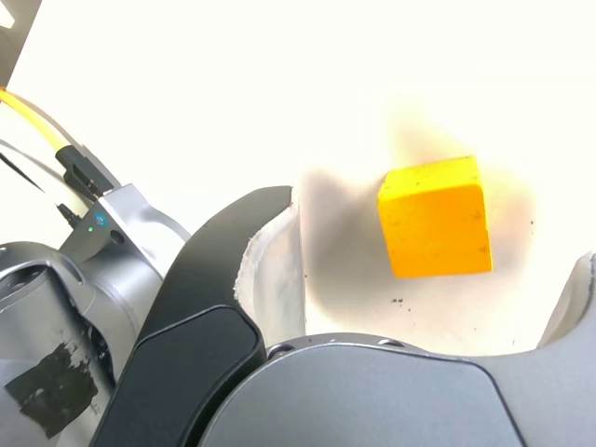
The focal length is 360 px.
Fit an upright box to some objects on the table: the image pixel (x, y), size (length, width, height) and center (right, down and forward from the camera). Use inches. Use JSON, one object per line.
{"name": "yellow cube", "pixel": [432, 215], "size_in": [1.6, 1.5, 1.6], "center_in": [2.4, -0.2, 6.5]}

